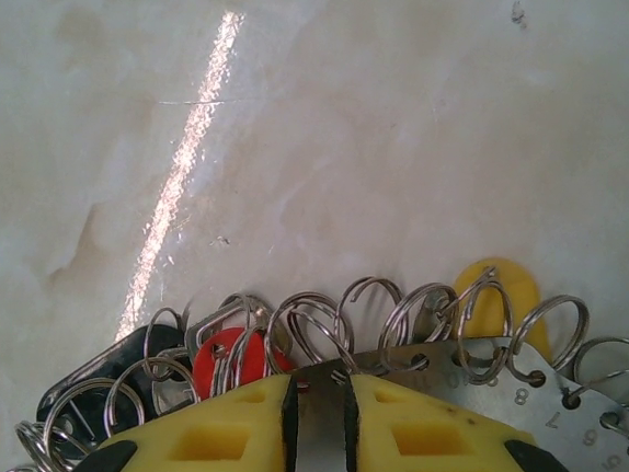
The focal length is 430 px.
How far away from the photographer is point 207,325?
11.4cm

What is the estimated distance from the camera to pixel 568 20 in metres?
0.10

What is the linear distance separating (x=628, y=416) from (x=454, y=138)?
0.08m

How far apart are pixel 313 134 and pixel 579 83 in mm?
67

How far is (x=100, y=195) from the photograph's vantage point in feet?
0.39

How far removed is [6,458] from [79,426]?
1.06 inches

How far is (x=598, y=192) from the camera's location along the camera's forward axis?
10.4 centimetres

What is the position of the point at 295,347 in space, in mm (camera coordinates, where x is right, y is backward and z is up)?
(-5, -112, -29)

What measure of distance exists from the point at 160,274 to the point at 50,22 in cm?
7.6

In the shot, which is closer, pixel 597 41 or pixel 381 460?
pixel 381 460

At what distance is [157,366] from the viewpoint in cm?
11.4

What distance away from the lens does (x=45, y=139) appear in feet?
0.39

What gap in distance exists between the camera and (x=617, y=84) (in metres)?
0.10

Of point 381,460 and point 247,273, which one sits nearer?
point 381,460

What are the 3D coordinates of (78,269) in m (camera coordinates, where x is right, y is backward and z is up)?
(-0.065, -0.119, -0.009)

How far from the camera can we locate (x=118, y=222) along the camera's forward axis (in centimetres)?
11.7
